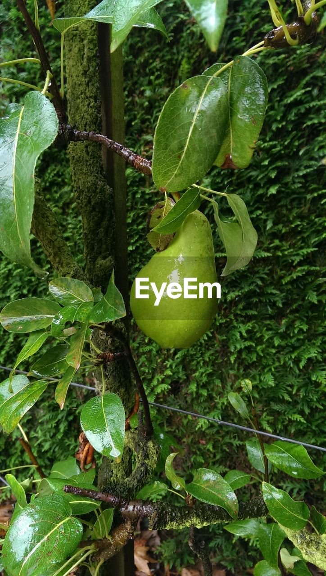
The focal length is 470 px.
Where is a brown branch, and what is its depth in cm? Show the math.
Position in the image: (172, 511)
Edges: (63, 489), (265, 515)
Size in the image = √((265 - 63)² + (515 - 489)²) = 204 px
Real size ≈ 16.8 cm
Depth = focal length · real size / size in the image = 470 · 16.8 / 204 = 38.7 cm
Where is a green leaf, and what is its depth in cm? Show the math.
Position in the image: (189, 132)
Edges: (168, 190), (212, 76)
Size in the image = √((212 - 168)² + (190 - 76)²) = 122 px
Real size ≈ 7.4 cm
Depth = focal length · real size / size in the image = 470 · 7.4 / 122 = 28.5 cm
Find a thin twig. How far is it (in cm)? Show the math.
Position in the image: (135, 375)
Edges: (115, 326), (151, 435)
Size in the image = √((151 - 115)² + (435 - 326)²) = 115 px
Real size ≈ 9.5 cm
Depth = focal length · real size / size in the image = 470 · 9.5 / 115 = 38.8 cm
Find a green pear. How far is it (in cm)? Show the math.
Position in the image: (175, 269)
Edges: (161, 346), (198, 210)
Size in the image = √((198 - 161)² + (346 - 210)²) = 141 px
Real size ≈ 11.4 cm
Depth = focal length · real size / size in the image = 470 · 11.4 / 141 = 38.0 cm
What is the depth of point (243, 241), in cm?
36.4
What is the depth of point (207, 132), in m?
0.284
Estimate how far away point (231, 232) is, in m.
0.372
